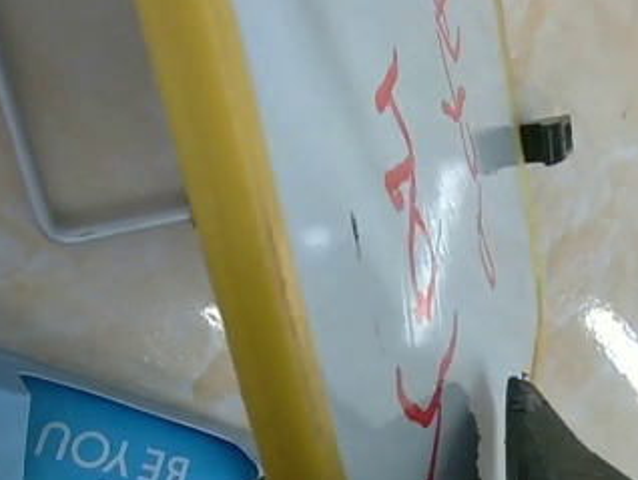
Query: Estimate depth: the spot at x=342, y=201. Roughly is fine. Tell me briefly.
Result: 78 mm or so.
Query: How much deeper does the spot at x=91, y=264 sit in the image than the spot at x=332, y=448? Roughly is fine. Tell me briefly.
Result: by 168 mm
Query: Can you estimate how far the spot at x=91, y=264 is from the spot at x=344, y=101? Roughly is fine. Tell me briefly.
Result: ~165 mm
Query: What is the distance between the spot at x=520, y=47 and the spot at x=332, y=448, measured point to point? Roughly is fine. Tell me briefly.
Result: Just about 237 mm.
